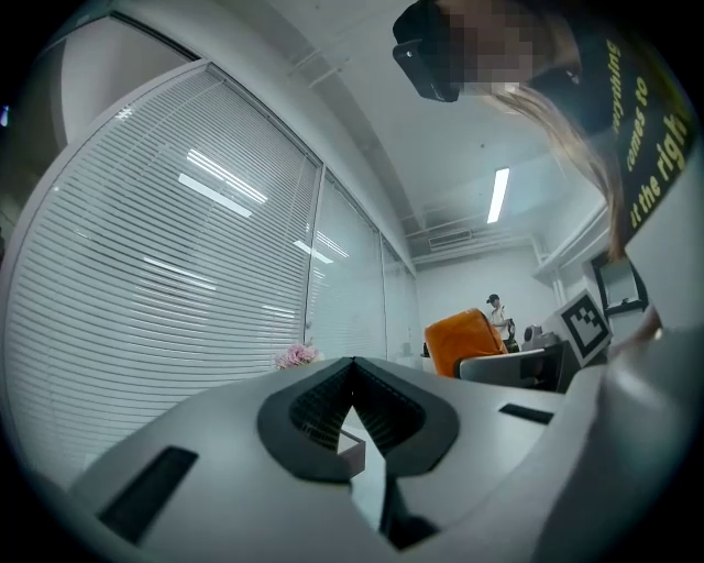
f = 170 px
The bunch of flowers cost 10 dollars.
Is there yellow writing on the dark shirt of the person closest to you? Yes, the dark shirt has yellow writing on it.
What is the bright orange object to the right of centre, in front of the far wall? It is an orange chair.
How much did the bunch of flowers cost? The bunch of flowers cost 10 dollars.
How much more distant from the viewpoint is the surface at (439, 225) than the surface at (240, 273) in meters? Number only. 2.56
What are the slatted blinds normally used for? Blocking light and giving privacy
